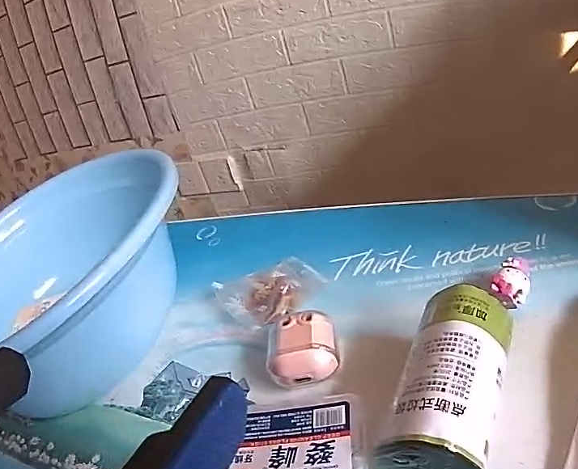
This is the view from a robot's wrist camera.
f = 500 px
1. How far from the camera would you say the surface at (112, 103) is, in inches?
Somewhere near 43.1 in.
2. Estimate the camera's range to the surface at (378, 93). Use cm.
It's about 87.5 cm away.
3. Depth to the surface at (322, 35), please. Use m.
Its depth is about 0.842 m.
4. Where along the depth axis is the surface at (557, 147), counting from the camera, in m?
Maybe 0.812 m.
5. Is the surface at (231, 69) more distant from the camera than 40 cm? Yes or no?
Yes
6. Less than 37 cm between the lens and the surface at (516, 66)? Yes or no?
No
